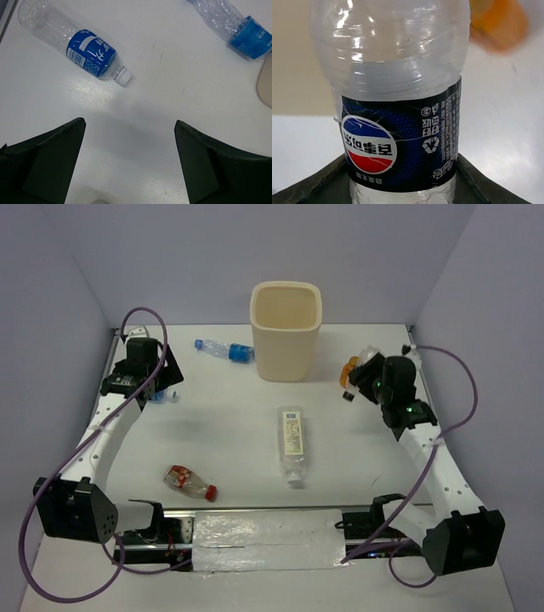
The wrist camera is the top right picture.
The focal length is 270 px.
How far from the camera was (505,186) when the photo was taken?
316 mm

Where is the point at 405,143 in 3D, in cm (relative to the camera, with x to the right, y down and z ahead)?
(-0.1, 1.5, 9.9)

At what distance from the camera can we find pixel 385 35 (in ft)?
0.293

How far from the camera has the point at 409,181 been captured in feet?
0.345

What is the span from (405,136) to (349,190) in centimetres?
5.0

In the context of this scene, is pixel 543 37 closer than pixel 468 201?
No

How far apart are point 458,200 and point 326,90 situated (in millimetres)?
243

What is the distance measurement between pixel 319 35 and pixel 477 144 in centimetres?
28.4

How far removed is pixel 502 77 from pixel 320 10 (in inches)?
11.04

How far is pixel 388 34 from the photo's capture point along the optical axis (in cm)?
8.9

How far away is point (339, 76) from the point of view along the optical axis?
9.7 cm

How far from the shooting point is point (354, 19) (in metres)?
0.091

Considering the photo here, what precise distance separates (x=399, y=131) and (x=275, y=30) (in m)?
0.200

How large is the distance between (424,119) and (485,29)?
0.197m

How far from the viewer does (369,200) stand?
11.5 centimetres

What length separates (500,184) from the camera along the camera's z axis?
12.61 inches

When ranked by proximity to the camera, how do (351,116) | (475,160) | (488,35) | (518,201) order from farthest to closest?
(475,160)
(488,35)
(351,116)
(518,201)

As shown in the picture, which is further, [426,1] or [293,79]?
[293,79]

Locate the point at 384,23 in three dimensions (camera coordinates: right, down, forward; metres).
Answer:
(-0.007, -0.025, 0.089)

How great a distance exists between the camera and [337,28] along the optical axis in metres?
0.093

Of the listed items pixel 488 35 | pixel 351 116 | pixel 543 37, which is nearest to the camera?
pixel 351 116

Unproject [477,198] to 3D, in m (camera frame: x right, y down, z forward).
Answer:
(0.022, 0.030, 0.083)

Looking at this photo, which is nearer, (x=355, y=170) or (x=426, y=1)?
(x=426, y=1)
